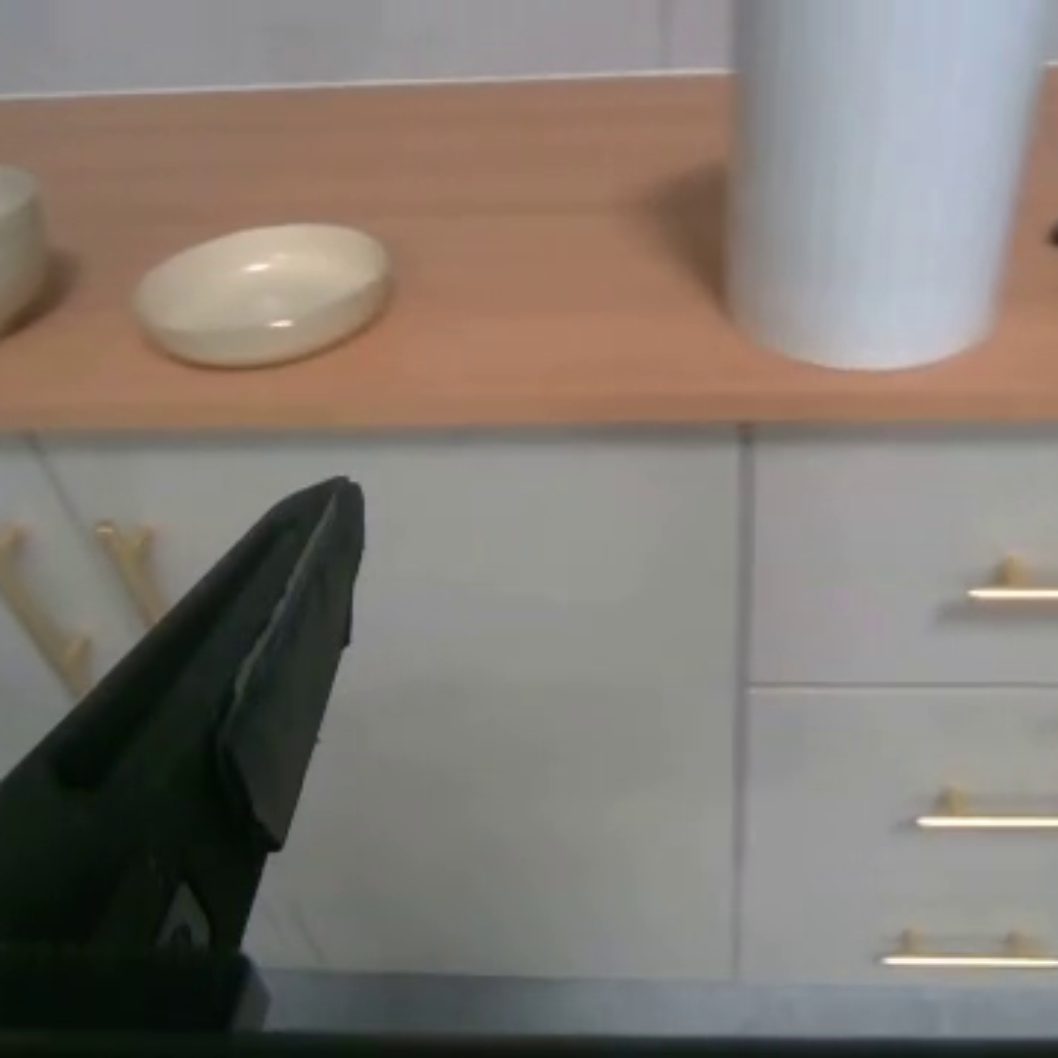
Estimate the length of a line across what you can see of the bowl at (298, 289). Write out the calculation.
Actual size: about 13.2 cm
Opposite edges: (141, 321), (389, 271)
Apparent size = sqrt((389 - 141)^2 + (321 - 271)^2) = 253 px
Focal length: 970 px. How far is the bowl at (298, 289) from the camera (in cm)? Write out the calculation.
Distance from the camera = focal length * actual size / apparent size = 970 * 13.2 / 253 = 50.6 cm
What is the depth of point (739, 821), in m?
0.765
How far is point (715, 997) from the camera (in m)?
0.985
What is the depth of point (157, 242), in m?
0.602
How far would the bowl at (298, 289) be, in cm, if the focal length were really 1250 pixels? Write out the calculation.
Distance from the camera = focal length * actual size / apparent size = 1250 * 13.2 / 253 = 65.2 cm
